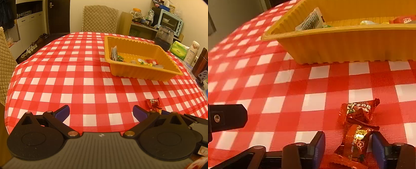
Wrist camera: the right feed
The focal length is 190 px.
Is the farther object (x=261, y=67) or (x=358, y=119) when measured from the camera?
(x=261, y=67)

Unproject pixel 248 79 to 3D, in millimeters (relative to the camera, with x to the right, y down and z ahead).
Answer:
(-107, -9, 306)

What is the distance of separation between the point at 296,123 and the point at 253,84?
0.121m

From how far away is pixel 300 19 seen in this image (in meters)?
0.330

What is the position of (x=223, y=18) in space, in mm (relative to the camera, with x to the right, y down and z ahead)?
(-1208, -863, 2210)

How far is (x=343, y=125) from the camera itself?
180mm

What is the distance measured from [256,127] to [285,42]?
117mm

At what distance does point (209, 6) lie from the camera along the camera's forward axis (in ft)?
6.359

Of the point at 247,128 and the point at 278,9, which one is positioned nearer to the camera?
the point at 247,128

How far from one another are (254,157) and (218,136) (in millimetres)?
176

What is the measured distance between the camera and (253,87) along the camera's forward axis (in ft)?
0.929

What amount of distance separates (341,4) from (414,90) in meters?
0.257

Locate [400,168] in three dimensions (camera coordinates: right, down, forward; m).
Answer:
(0.035, 0.034, 0.065)

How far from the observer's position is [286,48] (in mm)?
266

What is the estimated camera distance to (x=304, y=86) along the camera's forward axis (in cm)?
25.0

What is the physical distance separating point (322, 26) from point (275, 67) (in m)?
0.116

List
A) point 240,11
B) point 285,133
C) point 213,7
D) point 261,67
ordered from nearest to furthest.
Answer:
point 285,133
point 261,67
point 213,7
point 240,11

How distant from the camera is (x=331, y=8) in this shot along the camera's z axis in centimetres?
38.2

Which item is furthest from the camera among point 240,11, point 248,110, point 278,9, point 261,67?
point 240,11

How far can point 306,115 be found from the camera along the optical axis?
212 millimetres

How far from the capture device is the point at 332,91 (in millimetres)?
230

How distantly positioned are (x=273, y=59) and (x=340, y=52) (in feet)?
0.435

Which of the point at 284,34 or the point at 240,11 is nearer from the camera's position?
the point at 284,34
